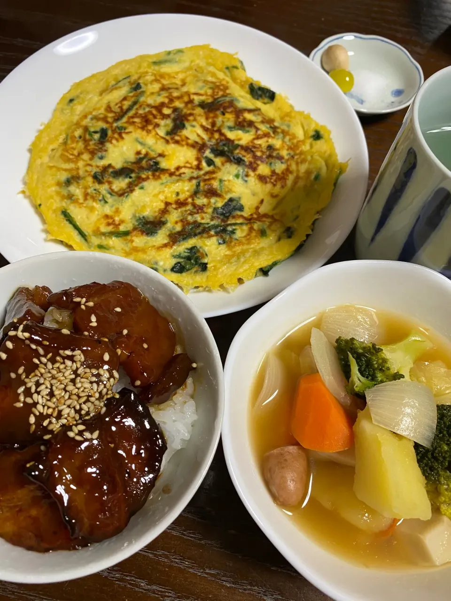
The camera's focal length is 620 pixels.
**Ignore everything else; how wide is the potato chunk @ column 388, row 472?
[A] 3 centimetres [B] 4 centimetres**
[A] 3 centimetres

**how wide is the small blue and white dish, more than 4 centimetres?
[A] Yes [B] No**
[A] Yes

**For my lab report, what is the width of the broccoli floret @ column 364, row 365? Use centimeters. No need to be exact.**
3 centimetres

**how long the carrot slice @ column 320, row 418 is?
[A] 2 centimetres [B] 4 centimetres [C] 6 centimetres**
[B] 4 centimetres

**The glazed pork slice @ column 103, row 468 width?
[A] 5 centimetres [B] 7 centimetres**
[A] 5 centimetres

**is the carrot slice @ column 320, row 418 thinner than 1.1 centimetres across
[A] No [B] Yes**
[A] No

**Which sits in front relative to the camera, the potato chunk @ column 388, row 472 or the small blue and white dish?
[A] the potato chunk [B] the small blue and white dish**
[A] the potato chunk

